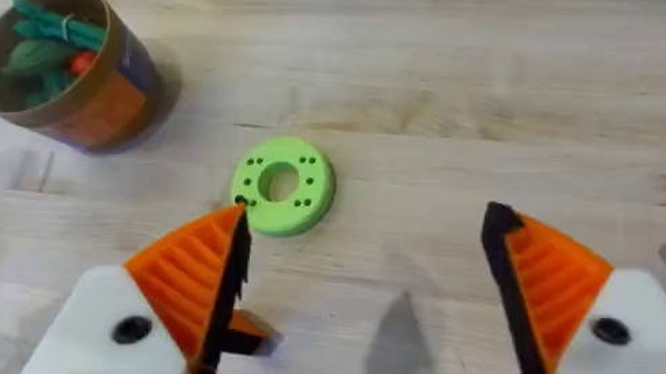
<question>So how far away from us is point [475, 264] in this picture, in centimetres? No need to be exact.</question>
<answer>Around 38 centimetres</answer>
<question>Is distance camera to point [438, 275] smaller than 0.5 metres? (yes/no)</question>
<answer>Yes</answer>
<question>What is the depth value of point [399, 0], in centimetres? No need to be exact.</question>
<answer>Around 49 centimetres</answer>
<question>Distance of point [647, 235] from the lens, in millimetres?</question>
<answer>Around 355 millimetres</answer>
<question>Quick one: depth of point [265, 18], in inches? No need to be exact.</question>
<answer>Around 21 inches</answer>
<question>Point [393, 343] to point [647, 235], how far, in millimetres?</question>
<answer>Around 204 millimetres</answer>
